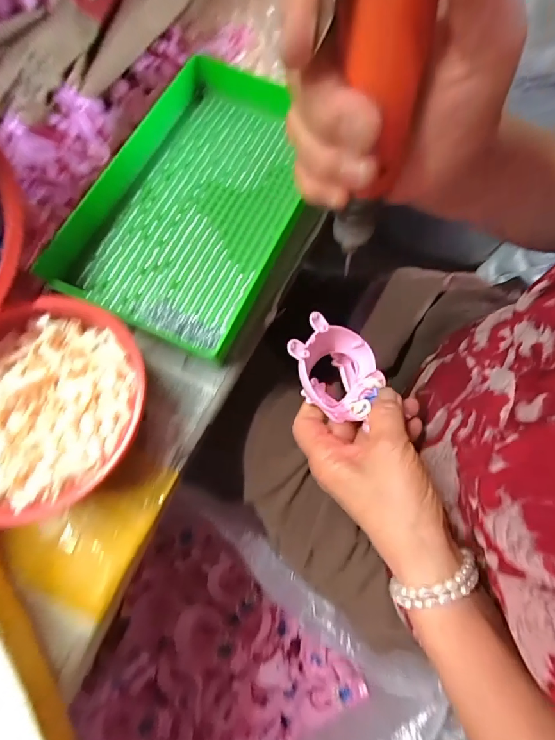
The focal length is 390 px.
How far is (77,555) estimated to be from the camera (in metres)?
0.261

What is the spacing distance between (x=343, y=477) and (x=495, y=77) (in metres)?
0.206

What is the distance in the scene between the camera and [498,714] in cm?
19.6

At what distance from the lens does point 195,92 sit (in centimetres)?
34.6

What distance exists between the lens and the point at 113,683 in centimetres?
47.9

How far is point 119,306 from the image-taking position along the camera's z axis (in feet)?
0.972

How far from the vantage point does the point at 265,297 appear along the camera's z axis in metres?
0.313

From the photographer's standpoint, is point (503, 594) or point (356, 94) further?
point (503, 594)

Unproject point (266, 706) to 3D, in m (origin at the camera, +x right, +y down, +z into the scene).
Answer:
(-0.015, 0.443, 0.514)

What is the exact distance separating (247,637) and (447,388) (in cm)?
42.1

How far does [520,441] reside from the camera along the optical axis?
0.201 m

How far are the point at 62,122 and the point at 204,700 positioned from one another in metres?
0.667

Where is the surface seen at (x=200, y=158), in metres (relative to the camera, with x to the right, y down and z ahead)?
(-0.067, -0.184, 0.339)

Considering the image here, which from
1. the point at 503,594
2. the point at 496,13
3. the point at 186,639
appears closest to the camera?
the point at 496,13

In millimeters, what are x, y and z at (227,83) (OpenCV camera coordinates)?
(-43, -249, 339)

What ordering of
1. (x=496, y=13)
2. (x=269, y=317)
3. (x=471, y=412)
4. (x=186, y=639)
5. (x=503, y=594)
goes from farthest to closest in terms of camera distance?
(x=186, y=639)
(x=269, y=317)
(x=471, y=412)
(x=503, y=594)
(x=496, y=13)

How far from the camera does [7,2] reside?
30.5 centimetres

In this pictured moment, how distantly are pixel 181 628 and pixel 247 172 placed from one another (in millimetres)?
537

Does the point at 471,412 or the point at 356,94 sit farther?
the point at 471,412

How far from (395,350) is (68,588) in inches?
14.73

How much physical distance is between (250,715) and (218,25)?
0.777 meters

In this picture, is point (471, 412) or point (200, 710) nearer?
point (471, 412)

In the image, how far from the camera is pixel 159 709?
50.5 cm
